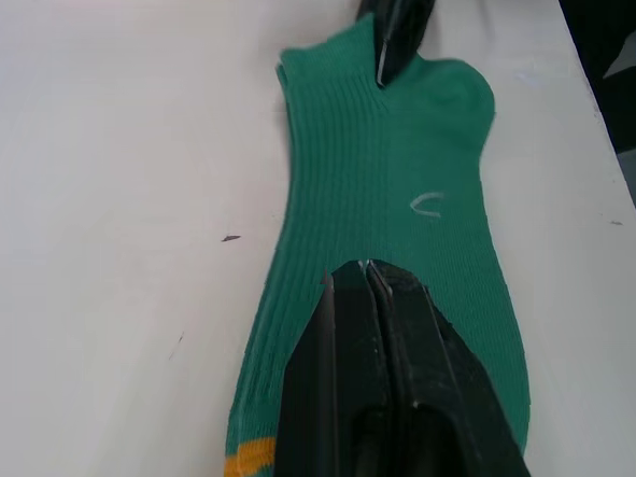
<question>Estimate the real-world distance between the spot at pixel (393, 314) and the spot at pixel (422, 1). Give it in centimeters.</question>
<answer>Around 16.0 cm.</answer>
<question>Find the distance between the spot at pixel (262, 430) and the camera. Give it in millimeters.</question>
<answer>The spot at pixel (262, 430) sits about 99 mm away.</answer>
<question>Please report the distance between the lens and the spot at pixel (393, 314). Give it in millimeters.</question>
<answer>The depth is 69 mm.</answer>
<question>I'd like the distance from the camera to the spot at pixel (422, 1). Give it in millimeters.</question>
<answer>The depth is 177 mm.</answer>
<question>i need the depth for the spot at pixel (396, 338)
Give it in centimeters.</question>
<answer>Somewhere near 6.5 cm.</answer>
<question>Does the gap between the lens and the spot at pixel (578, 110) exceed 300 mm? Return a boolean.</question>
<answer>false</answer>
